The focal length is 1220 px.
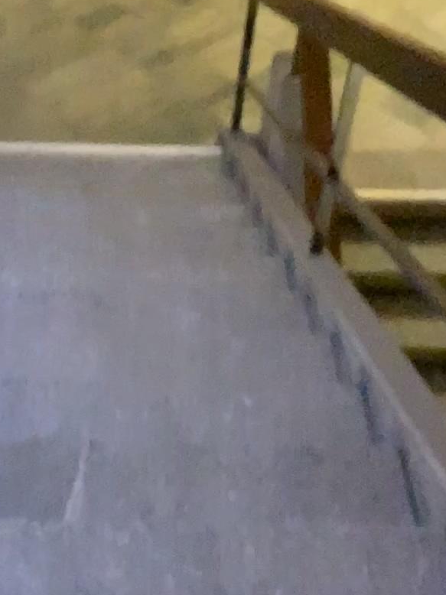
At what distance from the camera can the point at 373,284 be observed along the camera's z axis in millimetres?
3310

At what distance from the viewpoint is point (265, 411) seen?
289 centimetres

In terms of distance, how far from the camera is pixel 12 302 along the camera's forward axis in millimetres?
3377

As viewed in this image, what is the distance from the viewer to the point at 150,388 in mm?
2957

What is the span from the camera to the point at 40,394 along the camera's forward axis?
2.88 meters

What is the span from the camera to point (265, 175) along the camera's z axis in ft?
15.0

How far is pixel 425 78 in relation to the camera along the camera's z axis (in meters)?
2.55

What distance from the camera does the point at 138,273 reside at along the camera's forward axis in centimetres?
365
